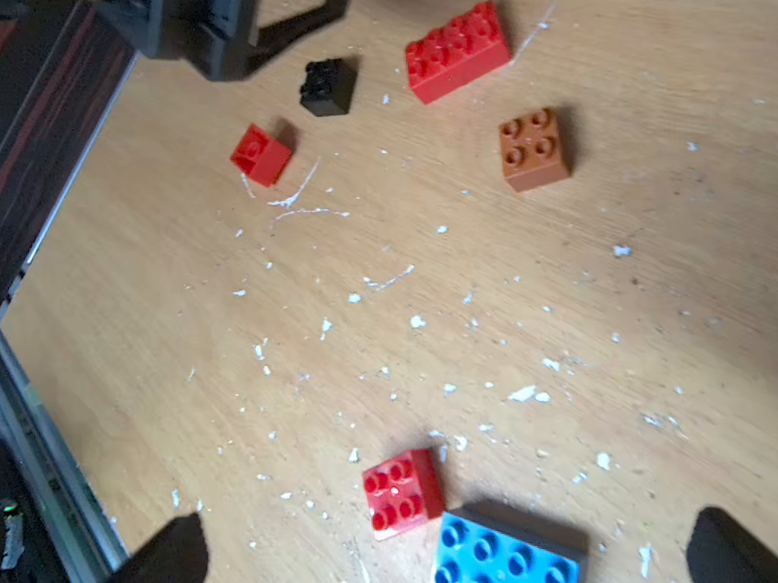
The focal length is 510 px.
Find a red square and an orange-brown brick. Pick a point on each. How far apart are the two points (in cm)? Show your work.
Red square: pixel (402, 489), depth ≈ 24.9 cm
Orange-brown brick: pixel (533, 158), depth ≈ 26.2 cm
Gap in the image plane ≈ 16.7 cm
Depth gap = 26.2 - 24.9 = 1.3 cm
Distance = sqrt(gap in the image plane^2 + depth gap^2) = sqrt(16.7^2 + 1.3^2) = 16.8 cm
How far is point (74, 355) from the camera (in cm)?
45.5
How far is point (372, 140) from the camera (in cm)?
34.8
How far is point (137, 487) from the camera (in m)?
0.369
